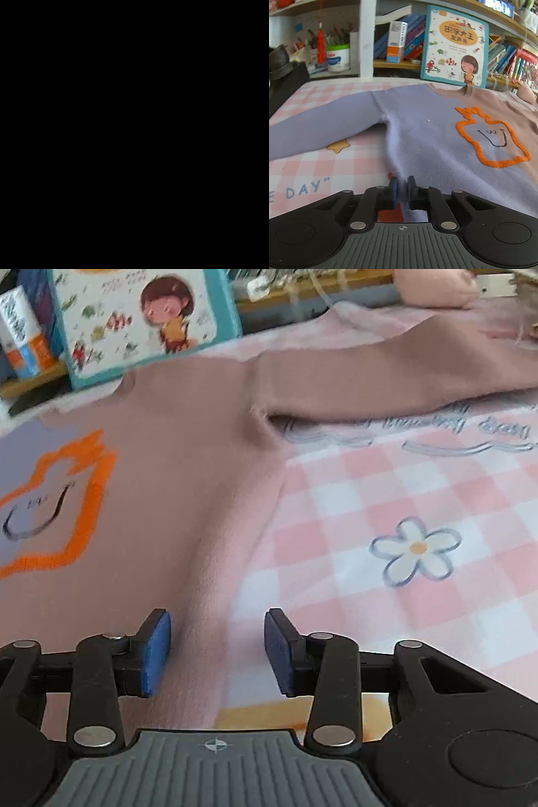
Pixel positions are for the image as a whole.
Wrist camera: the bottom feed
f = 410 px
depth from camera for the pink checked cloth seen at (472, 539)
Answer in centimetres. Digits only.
18.3
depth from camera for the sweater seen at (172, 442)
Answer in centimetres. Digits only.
29.6
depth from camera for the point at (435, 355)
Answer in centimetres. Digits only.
29.4
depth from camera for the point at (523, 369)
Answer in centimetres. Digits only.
26.4
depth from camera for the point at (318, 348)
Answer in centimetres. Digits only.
38.9
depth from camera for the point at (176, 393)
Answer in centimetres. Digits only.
35.0
